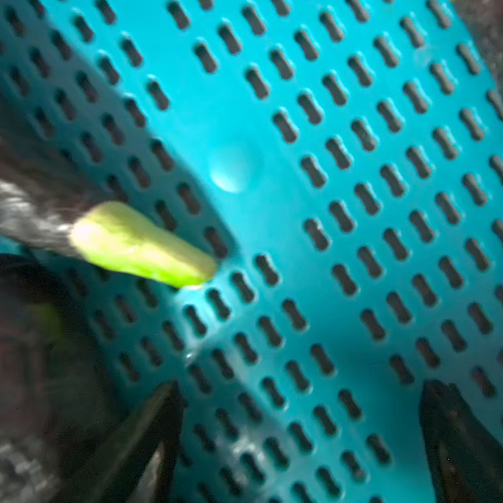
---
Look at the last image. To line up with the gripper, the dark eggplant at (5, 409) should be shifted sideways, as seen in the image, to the right.
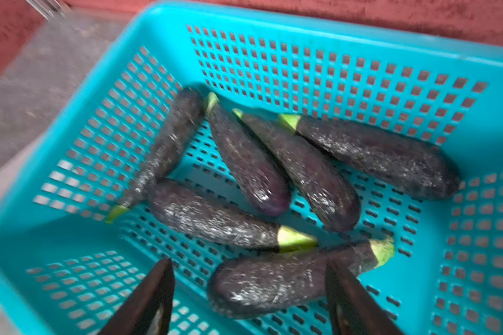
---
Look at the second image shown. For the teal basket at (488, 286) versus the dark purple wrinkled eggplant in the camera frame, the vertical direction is down.
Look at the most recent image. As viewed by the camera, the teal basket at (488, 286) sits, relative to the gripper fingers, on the right.
